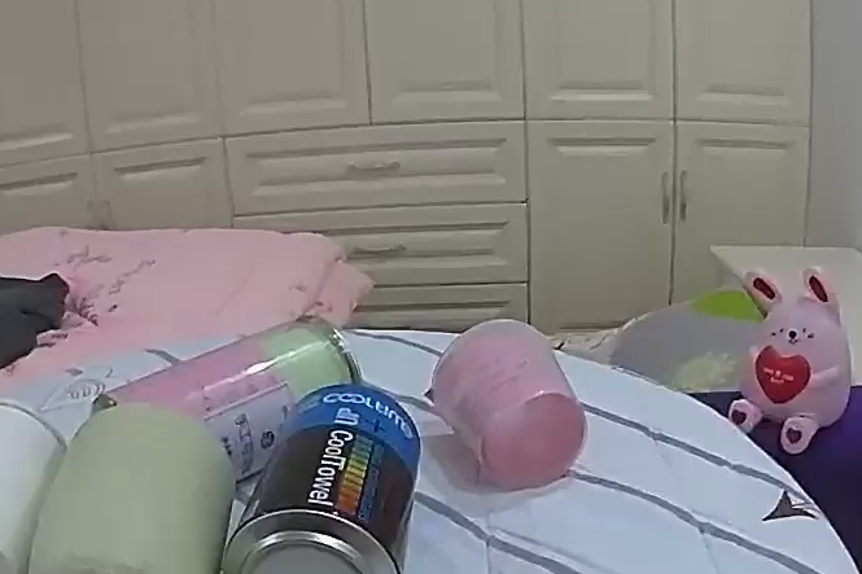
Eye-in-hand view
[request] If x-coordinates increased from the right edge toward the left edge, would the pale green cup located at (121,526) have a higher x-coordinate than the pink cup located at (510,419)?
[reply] Yes
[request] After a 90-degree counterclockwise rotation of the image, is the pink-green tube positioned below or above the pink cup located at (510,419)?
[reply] Below
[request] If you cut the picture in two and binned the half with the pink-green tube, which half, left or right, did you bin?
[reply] Left
